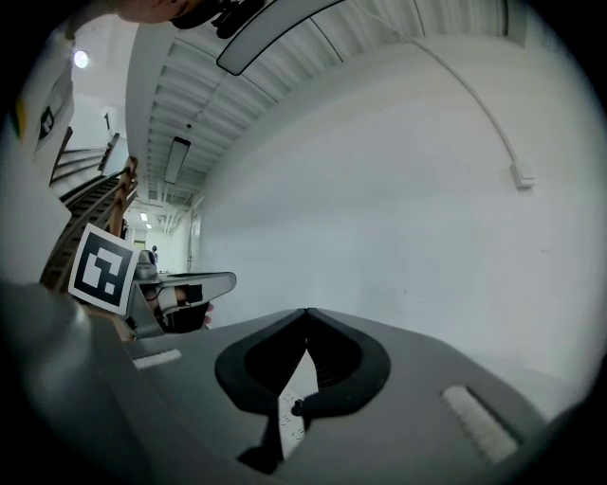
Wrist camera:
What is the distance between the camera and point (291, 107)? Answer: 0.948 m
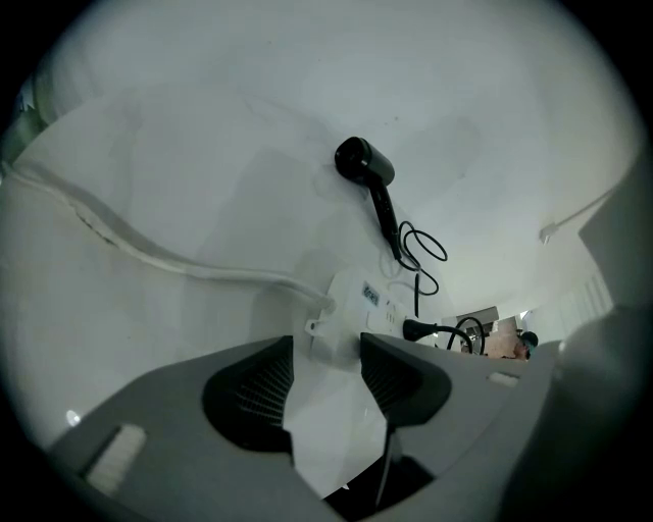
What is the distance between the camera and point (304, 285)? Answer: 0.126 m
